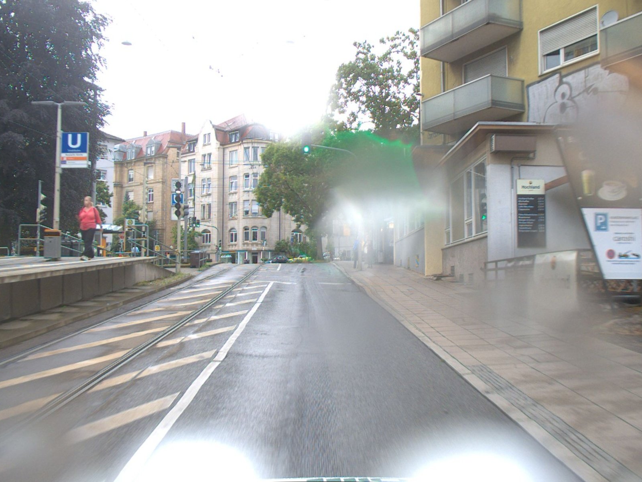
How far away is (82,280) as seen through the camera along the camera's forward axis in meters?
14.7

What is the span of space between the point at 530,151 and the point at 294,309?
872 cm

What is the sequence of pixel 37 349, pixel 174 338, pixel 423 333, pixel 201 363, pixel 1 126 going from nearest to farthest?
1. pixel 201 363
2. pixel 37 349
3. pixel 174 338
4. pixel 423 333
5. pixel 1 126

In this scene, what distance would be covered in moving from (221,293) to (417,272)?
11.9m

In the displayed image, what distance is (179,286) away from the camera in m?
20.7

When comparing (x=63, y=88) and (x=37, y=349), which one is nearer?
(x=37, y=349)

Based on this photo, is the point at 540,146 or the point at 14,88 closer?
the point at 540,146

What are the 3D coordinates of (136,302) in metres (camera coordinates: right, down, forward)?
(-4.28, 1.35, 15.04)

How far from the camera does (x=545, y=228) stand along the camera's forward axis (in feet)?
59.6

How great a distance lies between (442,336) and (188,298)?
791 cm

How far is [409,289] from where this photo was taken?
19.3 meters

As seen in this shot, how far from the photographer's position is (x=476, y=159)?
20645 millimetres

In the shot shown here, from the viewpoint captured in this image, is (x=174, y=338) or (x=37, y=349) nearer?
(x=37, y=349)

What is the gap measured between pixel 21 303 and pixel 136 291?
5.55 metres

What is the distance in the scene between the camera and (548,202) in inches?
720

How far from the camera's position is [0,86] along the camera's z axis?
3635 centimetres

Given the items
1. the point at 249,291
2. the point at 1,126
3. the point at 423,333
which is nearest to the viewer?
the point at 423,333

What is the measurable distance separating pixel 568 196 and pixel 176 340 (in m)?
12.5

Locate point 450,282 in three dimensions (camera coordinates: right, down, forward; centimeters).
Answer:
(425, 129, 2135)

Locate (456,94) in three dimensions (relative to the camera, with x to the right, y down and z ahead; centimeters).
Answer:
(487, -503, 2327)

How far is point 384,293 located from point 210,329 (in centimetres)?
865

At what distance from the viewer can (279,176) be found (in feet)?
232

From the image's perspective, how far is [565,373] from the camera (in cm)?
698
